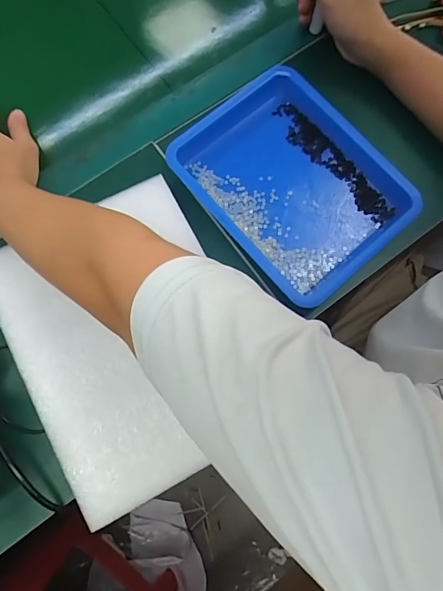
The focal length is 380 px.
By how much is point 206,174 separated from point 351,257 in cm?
17.3

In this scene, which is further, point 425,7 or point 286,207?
point 425,7

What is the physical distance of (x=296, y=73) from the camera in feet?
1.30

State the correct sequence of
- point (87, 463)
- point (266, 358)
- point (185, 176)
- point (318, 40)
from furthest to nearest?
point (318, 40)
point (185, 176)
point (87, 463)
point (266, 358)

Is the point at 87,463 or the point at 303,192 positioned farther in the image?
the point at 303,192

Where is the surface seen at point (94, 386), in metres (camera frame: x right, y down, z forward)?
(-0.108, 0.078, 0.320)

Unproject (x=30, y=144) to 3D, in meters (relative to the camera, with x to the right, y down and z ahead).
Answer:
(-0.199, -0.157, 0.392)

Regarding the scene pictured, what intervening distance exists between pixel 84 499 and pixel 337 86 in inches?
18.57

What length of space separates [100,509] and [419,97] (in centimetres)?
50.9

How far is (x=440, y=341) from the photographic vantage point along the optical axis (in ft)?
0.76

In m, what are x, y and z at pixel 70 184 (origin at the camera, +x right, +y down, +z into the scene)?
(-0.162, -0.119, 0.406)

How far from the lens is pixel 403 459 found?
10.5 centimetres

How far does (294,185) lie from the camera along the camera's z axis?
0.40 meters

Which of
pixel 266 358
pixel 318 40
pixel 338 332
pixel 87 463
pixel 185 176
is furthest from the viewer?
pixel 338 332

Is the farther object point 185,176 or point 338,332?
point 338,332

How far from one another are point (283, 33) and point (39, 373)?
18.13 inches

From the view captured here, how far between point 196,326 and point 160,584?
1.06m

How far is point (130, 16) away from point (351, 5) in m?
0.76

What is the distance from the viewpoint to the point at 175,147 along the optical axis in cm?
38.0

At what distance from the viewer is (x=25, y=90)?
0.64m

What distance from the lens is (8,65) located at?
58.6cm

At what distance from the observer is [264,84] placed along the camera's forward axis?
393mm

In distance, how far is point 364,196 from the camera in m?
0.40
